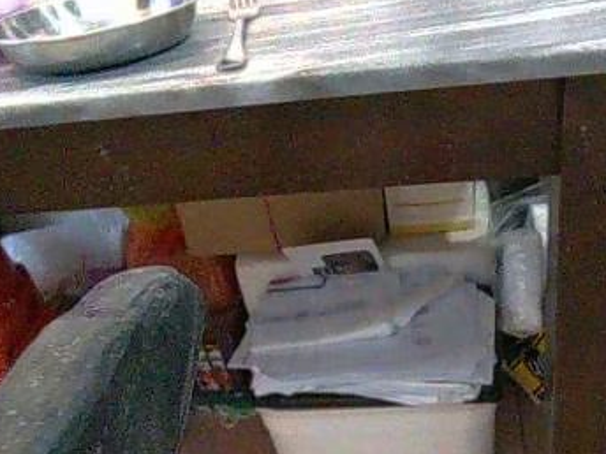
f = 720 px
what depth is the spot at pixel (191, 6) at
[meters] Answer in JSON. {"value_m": 0.537}
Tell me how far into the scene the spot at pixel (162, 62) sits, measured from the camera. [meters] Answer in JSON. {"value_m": 0.515}
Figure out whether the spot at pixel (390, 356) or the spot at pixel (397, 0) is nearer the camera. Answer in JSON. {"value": "spot at pixel (397, 0)"}
